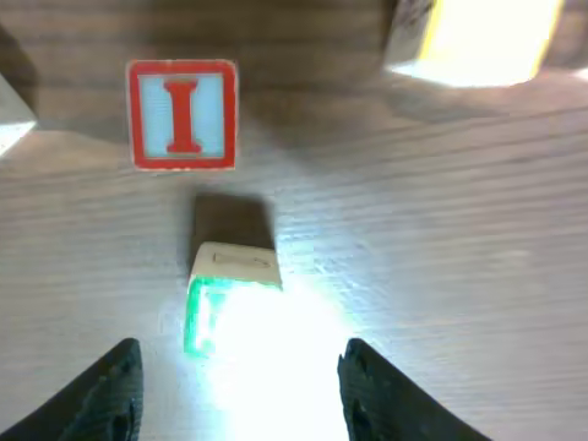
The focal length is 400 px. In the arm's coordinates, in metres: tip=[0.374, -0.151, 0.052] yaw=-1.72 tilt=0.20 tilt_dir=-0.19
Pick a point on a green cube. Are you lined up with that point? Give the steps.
Green cube: pixel (226, 300)
Spot straight below the gripper: (234, 302)
Offset right in the picture ≈ -0.003 m
Offset up in the picture ≈ 0.001 m
Picture right, in the arm's axes = (cos(yaw), sin(yaw)) = (cos(-1.72), sin(-1.72)) = (-0.149, -0.989)
Picture up, in the arm's axes = (-sin(yaw), cos(yaw)) = (0.989, -0.149)
Move = offset right × picture right + offset up × picture up = -0.003 × (-0.149, -0.989) + 0.001 × (0.989, -0.149) = (0.001, 0.003) m
Target = tip + move = (0.374, -0.151) + (0.001, 0.003) = (0.375, -0.148) m
Length of the move = √(0.001² + 0.003²) = 0.003 m
Lined up (within 0.02 m)? 0.003 < 0.02, so yes
